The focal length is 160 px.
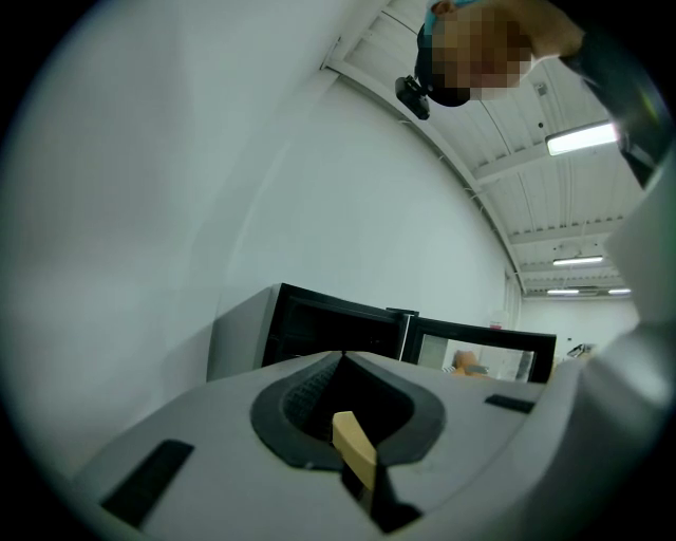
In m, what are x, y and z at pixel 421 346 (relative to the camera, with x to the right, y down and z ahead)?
(0.229, 0.206, 0.385)

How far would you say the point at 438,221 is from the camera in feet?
3.891

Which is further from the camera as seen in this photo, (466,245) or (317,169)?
(466,245)

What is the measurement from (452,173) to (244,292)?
2.286 m

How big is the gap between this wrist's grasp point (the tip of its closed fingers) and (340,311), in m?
0.249

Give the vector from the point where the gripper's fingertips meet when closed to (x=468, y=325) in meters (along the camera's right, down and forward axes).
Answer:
(0.305, 0.079, 0.201)

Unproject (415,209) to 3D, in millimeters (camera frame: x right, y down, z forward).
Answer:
(556, -444, 1045)

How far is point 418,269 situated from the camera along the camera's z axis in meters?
1.003

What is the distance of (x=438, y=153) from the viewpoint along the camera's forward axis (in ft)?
4.448

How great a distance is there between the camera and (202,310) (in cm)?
42.4

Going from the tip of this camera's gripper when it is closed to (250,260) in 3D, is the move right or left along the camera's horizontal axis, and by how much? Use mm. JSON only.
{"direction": "left", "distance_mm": 334}

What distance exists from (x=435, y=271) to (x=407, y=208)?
1.696 feet

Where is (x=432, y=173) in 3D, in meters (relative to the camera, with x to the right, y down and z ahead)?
(0.886, -0.919, 1.241)

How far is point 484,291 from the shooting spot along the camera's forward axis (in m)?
1.681

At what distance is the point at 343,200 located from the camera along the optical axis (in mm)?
768

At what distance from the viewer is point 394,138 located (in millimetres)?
1045

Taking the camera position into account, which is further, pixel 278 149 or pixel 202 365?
pixel 278 149

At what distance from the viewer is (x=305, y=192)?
0.674 meters

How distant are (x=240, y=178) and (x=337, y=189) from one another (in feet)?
1.480

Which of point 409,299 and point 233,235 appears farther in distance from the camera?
point 409,299

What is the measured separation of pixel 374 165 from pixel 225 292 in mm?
1058

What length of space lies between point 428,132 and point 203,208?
190.9 cm

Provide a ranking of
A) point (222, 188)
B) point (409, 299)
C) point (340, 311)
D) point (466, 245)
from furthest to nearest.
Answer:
point (466, 245) → point (409, 299) → point (222, 188) → point (340, 311)

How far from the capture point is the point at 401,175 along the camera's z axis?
1015 mm

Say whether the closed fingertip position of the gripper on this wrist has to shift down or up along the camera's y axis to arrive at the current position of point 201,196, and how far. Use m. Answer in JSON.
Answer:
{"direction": "up", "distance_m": 0.319}

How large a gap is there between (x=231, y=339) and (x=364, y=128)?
1450 millimetres

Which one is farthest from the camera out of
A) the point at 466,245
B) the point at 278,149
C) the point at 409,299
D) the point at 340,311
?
the point at 466,245
